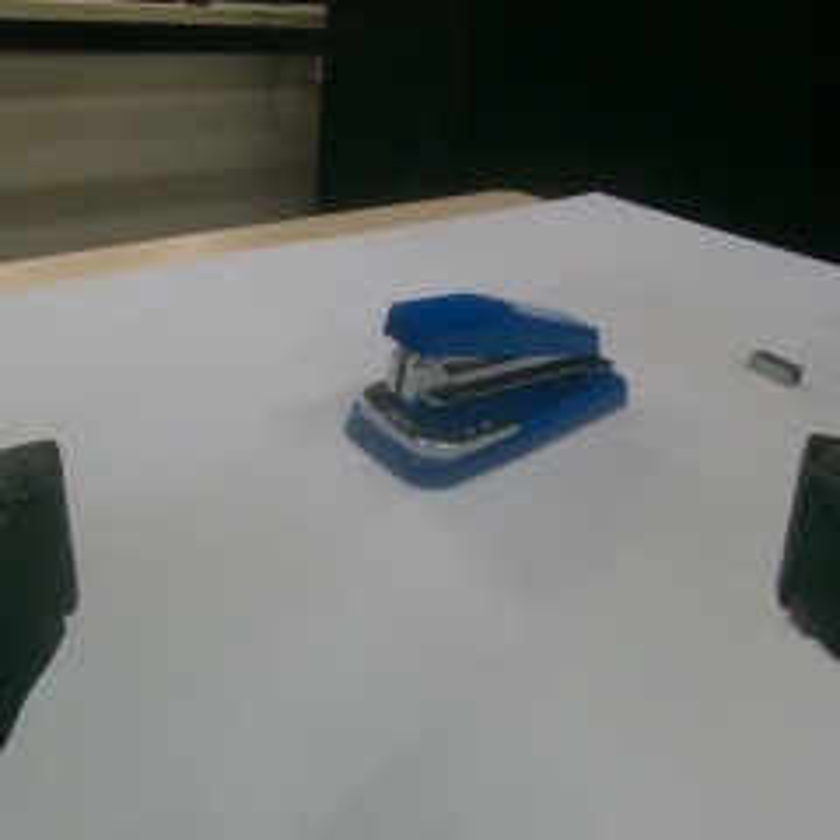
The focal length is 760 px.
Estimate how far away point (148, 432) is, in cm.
30.3
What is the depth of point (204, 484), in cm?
27.6
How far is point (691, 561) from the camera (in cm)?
26.1
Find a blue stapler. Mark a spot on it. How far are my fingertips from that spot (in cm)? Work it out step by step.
Where the fingertips would meet: pixel (415, 470), depth ~ 11.4 cm
Blue stapler: pixel (502, 376), depth ~ 31.1 cm
Forward = object depth - fingertip depth = 31.1 - 11.4 = 19.7 cm
Right of the fingertips ~ 5.2 cm
Down from the fingertips ~ -2.6 cm
Total distance = sqrt(forward**2 + right**2 + down**2) = sqrt(19.7**2 + 5.2**2 + (-2.6)**2) = 20.5 cm
